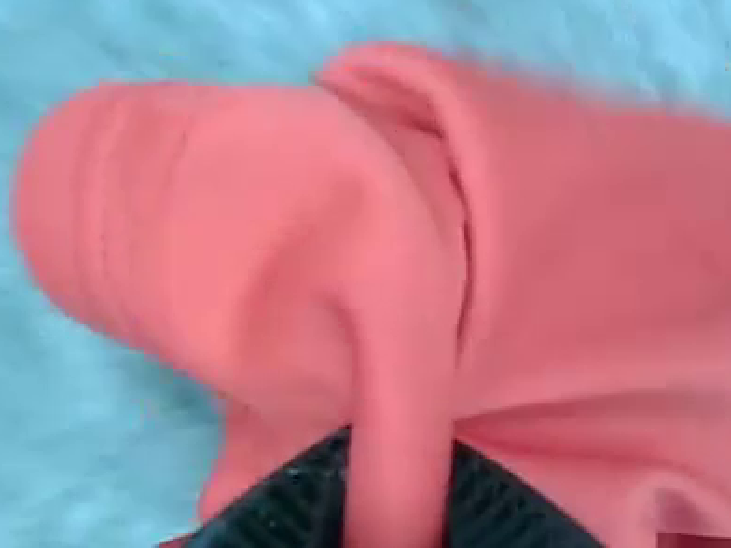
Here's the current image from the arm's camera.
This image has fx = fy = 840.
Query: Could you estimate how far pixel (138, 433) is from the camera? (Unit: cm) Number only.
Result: 19.9
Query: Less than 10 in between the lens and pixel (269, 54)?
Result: Yes
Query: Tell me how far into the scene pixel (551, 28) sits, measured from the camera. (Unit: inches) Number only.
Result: 8.1
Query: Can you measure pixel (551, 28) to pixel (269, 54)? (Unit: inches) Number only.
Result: 2.7
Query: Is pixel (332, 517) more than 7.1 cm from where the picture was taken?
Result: Yes
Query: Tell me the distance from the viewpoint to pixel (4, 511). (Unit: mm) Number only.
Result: 195
